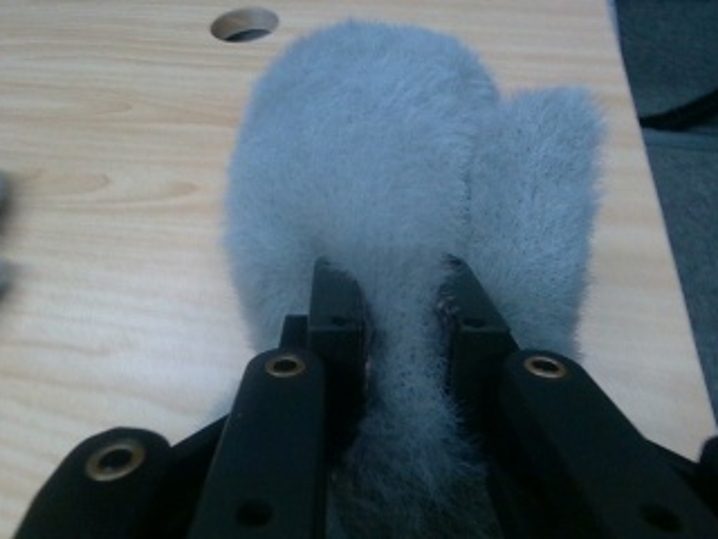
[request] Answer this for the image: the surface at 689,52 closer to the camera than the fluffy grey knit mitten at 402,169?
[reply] no
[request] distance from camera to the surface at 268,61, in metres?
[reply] 0.316 m
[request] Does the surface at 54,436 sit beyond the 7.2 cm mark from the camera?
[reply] yes
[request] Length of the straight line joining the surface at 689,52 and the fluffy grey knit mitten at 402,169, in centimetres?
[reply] 160.6 cm
